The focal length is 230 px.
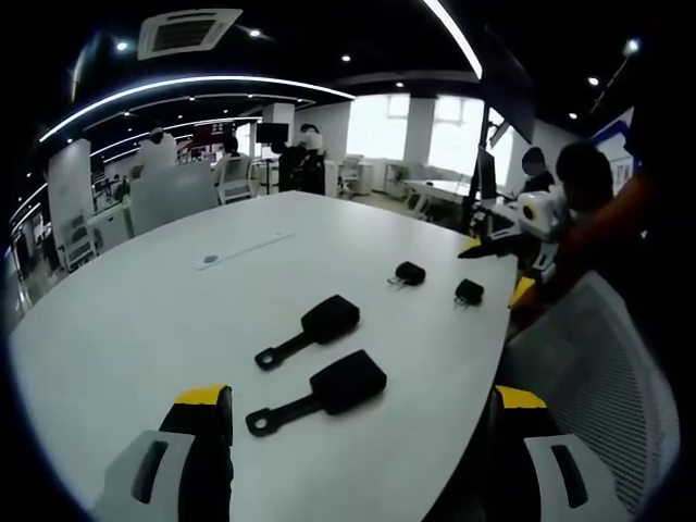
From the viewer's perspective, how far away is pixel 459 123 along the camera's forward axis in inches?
132.55

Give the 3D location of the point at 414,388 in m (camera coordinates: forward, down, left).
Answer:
(0.242, 0.129, -0.066)

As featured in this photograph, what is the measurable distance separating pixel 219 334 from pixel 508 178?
4.424 m

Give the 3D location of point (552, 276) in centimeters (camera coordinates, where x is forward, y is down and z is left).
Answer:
(25.1, -0.2, -28.6)

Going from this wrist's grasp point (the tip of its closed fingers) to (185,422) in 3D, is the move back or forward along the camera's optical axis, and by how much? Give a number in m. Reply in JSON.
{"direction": "back", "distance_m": 0.063}

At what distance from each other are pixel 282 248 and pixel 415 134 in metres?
4.690

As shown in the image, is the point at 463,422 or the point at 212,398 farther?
the point at 463,422

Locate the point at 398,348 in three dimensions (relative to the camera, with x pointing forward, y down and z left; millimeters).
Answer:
(295, 94, -53)

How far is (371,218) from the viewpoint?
0.779 meters

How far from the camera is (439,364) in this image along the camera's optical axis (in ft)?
0.897

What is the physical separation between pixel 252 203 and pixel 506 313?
994 millimetres

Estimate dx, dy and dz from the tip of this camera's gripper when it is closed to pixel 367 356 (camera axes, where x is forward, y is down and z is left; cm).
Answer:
(13.0, 2.8, -0.6)

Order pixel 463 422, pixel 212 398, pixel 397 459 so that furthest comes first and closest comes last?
1. pixel 463 422
2. pixel 397 459
3. pixel 212 398

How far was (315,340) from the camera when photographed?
0.967 feet

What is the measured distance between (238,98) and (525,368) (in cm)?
665.2

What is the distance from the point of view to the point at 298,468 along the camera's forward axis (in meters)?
0.153

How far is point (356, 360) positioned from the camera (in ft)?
0.783

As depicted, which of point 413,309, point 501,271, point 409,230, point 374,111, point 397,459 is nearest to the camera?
point 397,459

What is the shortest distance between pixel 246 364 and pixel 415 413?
8.19 inches

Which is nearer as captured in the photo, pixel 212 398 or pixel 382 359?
pixel 212 398

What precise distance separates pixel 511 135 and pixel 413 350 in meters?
4.421

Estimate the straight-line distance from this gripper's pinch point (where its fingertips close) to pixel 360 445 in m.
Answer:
0.122

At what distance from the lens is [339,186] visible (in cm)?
423.4

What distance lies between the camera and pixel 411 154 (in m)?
4.209

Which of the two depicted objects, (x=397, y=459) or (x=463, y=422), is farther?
(x=463, y=422)

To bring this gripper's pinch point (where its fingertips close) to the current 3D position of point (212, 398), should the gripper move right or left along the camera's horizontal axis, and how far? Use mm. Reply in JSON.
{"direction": "left", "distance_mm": 62}

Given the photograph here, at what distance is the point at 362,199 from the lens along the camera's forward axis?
13.783ft
